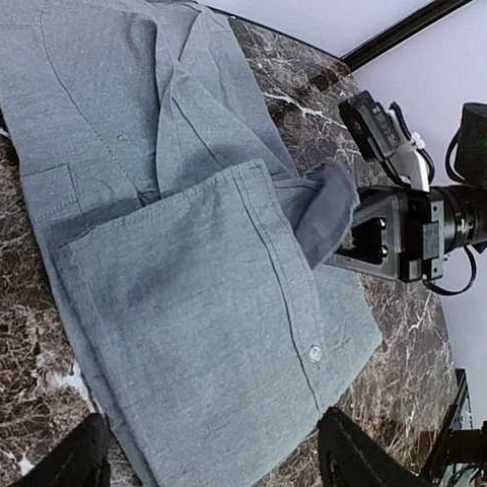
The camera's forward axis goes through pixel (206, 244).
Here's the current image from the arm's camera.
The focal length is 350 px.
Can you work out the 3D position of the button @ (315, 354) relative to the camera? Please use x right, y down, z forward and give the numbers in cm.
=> [7.7, 7.8, 23.1]
